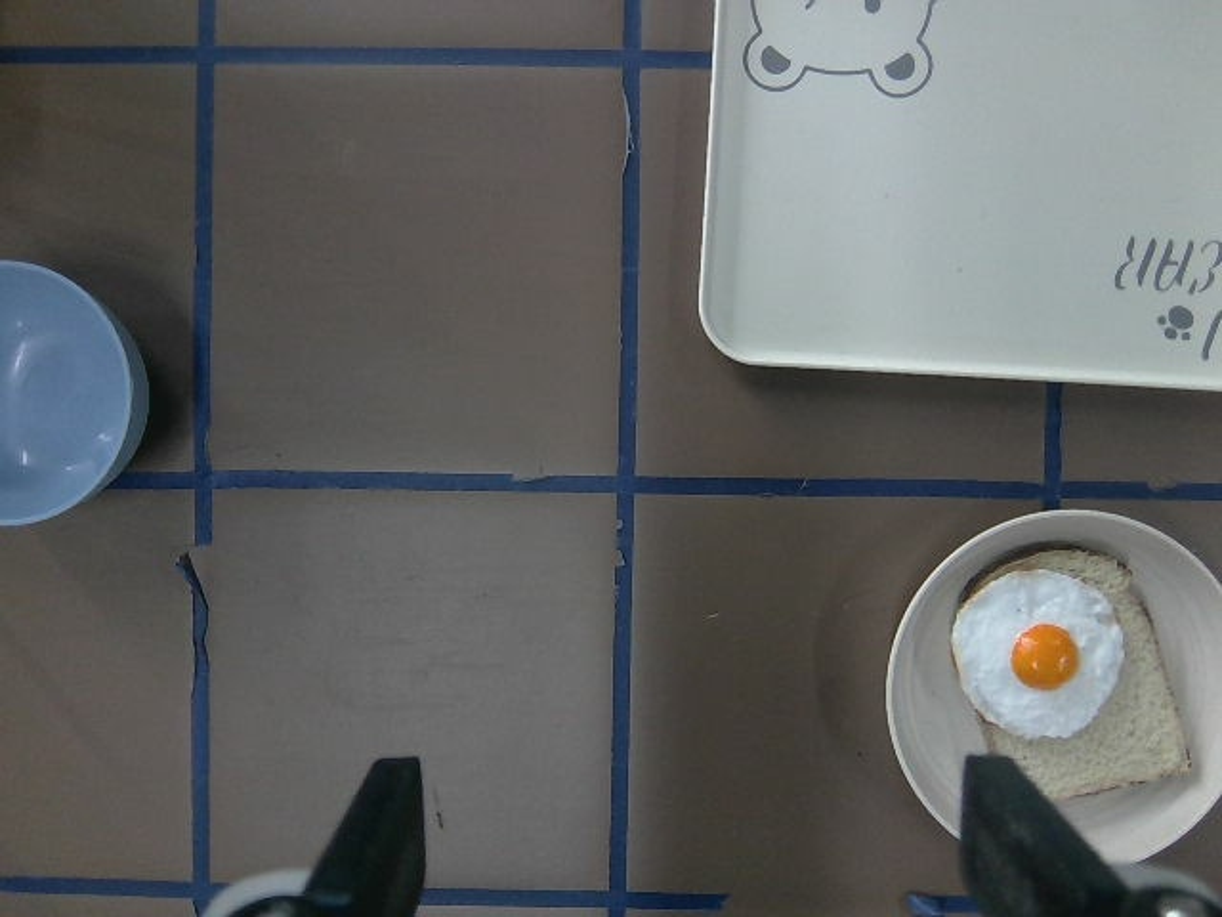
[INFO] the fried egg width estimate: 0.090 m
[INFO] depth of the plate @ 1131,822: 0.486 m
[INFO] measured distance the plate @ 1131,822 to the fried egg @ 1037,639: 0.121 m
